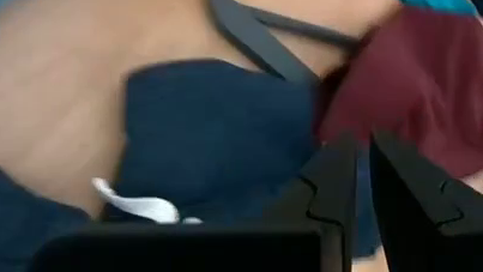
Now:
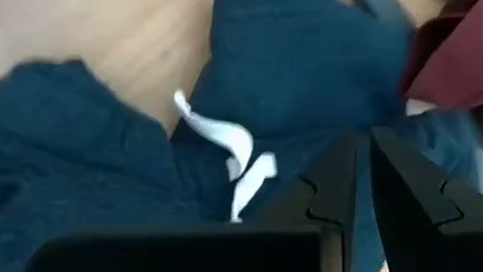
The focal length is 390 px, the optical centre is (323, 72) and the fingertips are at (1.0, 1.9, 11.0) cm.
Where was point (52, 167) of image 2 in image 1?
out of view
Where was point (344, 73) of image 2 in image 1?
[259, 132]
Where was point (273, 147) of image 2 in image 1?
[197, 212]
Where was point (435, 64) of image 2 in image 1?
[337, 107]
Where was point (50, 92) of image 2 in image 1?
out of view
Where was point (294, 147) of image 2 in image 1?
[218, 208]
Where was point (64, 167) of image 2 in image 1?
out of view
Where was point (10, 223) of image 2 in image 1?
out of view
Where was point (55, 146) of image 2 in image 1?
out of view
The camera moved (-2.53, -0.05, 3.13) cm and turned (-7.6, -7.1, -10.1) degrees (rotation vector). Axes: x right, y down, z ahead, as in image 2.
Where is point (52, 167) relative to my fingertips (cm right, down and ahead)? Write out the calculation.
Match in image 1: out of view, so can't triangulate
Depth by eye ≈ 11.2 cm
Right of the camera = (x - centre x) * depth / focal length = (52 - 323) * 11.2 / 390 = -7.8 cm
Down from the camera = (y - centre y) * depth / focal length = (167 - 72) * 11.2 / 390 = 2.7 cm
Offset = (right, down, depth) - fingertips = (-7.8, 2.7, 11.2) - (1.0, 1.9, 11.0) = (-8.8, 0.8, 0.2) cm
If I closed now, would that point be between the fingertips? no
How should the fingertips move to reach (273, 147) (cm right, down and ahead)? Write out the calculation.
Match in image 1: (197, 212)
Lens distortion: small
Without the rotation = (197, 212) rotated by (7.6, 7.1, 10.1) degrees = (235, 134)
Parallax in x = 235 - 273 = -38 px
Pixels from centre = 235 - 323 = -88 px
Depth = (focal length * move right - pixels from centre * move ahead) / parallax = (390 * (-2.53) - (-88) * 3.13) / (-38) = (-986.7 - (-275.44)) / (-38) = -711.26 / (-38) = 18.7 cm
Right of the camera = (x - centre x) * depth / focal length = (273 - 323) * 18.7 / 390 = -2.4 cm
Down from the camera = (y - centre y) * depth / focal length = (147 - 72) * 18.7 / 390 = 3.6 cm
Offset = (right, down, depth) - fingertips = (-2.4, 3.6, 18.7) - (1.0, 1.9, 11.0) = (-3.4, 1.7, 7.7) cm
If I closed now, would that point be between the fingertips? no
